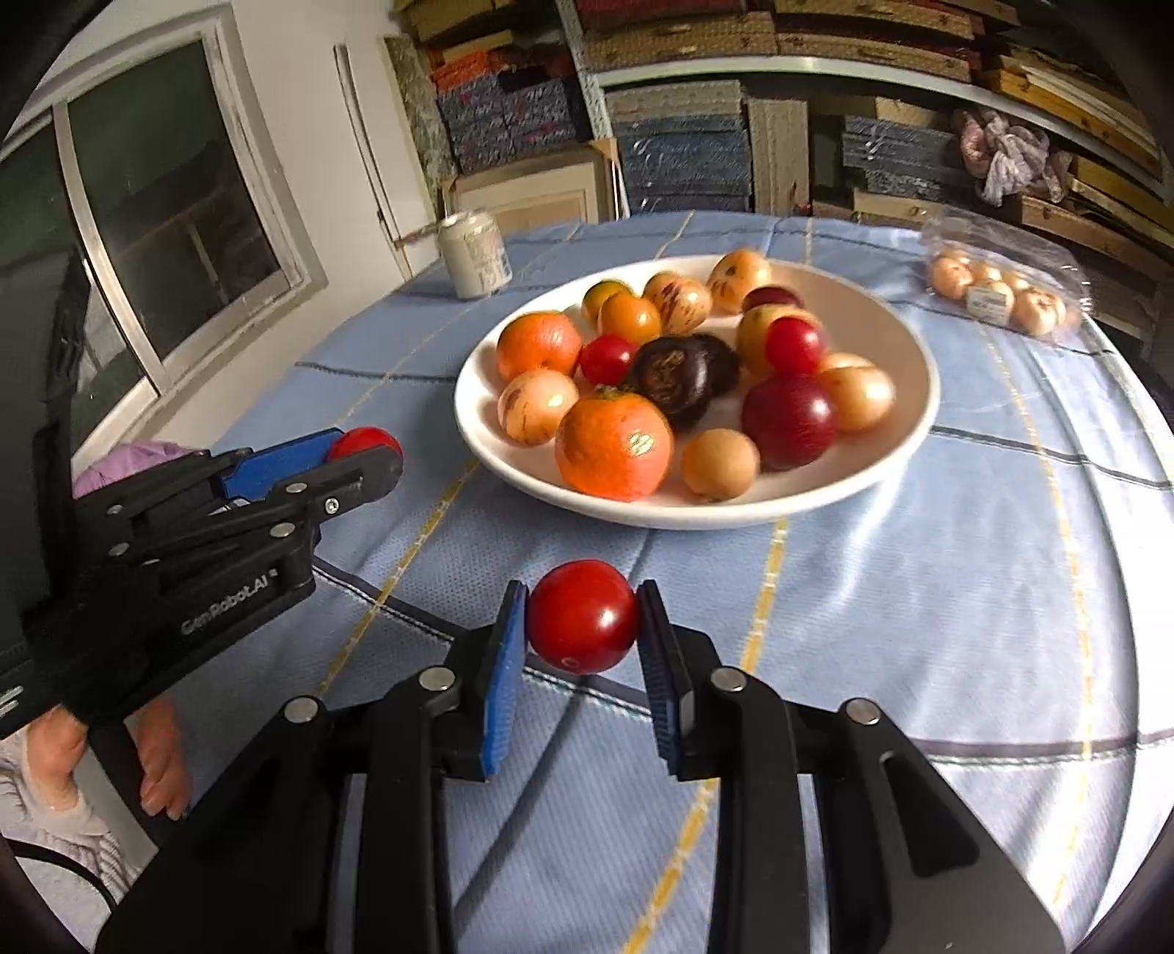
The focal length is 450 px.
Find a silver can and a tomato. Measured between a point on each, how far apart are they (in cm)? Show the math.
Silver can: at (470, 236), depth ≈ 39.3 cm
Tomato: at (580, 610), depth ≈ 10.7 cm
Offset in the image plane ≈ 29.8 cm
Depth offset = 39.3 - 10.7 = 28.6 cm
Total distance = sqrt(offset in the image plane^2 + depth offset^2) = sqrt(29.8^2 + 28.6^2) = 41.3 cm
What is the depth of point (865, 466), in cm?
13.9
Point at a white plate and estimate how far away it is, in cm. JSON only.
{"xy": [862, 326], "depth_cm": 22.4}
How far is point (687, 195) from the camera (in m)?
1.113
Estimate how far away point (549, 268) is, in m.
0.462
